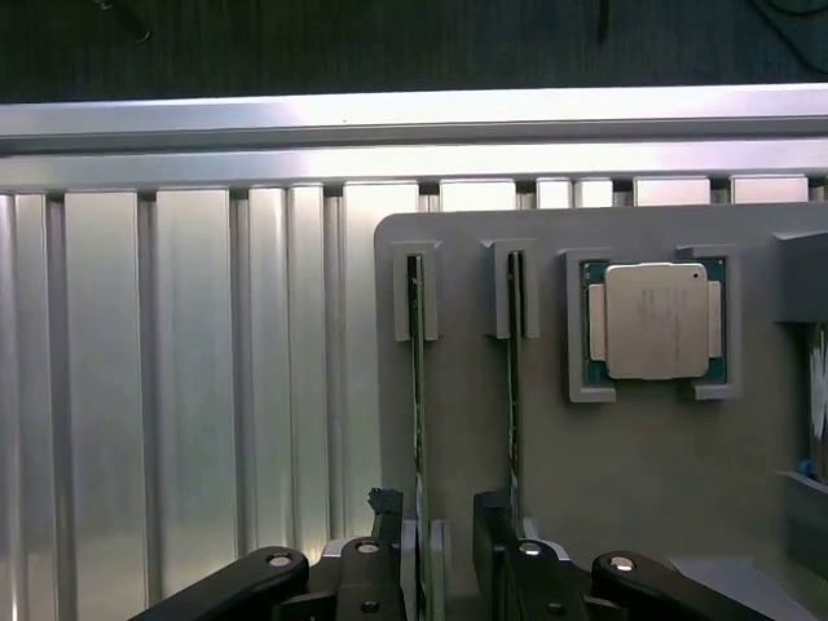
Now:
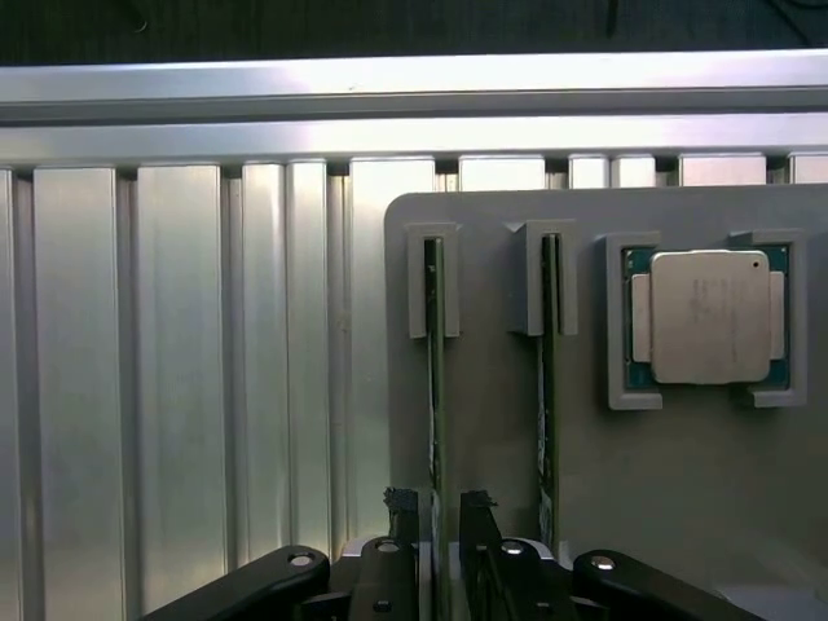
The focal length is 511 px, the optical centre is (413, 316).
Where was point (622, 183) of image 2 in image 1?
[584, 202]
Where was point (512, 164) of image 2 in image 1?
[487, 187]
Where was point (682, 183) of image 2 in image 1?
[636, 202]
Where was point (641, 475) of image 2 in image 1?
[600, 460]
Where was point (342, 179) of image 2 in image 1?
[337, 199]
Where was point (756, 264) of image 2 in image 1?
[695, 275]
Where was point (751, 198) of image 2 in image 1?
[692, 217]
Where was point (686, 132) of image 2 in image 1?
[640, 158]
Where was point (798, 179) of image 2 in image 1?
[738, 199]
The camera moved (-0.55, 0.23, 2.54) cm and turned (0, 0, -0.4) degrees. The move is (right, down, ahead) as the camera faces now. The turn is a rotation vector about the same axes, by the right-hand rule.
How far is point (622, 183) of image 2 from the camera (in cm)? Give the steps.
Match in image 1: (584, 202)
Lens distortion: small
Without the rotation = (584, 202) rotated by (0, 0, 0.4) degrees = (585, 203)
Disparity in x = 585 - 622 = -37 px
Pixels from centre = 585 - 413 = 172 px
Depth = (focal length * move right - pixels from centre * move ahead) / disparity = (511 * (-0.55) - 172 * 2.54) / (-37) = (-281.05 - 436.88) / (-37) = -717.93 / (-37) = 19.4 cm
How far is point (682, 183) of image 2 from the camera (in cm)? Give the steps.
Match in image 1: (636, 202)
Lens distortion: small
Without the rotation = (636, 202) rotated by (0, 0, 0.4) degrees = (637, 204)
Disparity in x = 637 - 682 = -45 px
Pixels from centre = 637 - 413 = 224 px
Depth = (focal length * move right - pixels from centre * move ahead) / disparity = (511 * (-0.55) - 224 * 2.54) / (-45) = (-281.05 - 568.96) / (-45) = -850.01 / (-45) = 18.9 cm
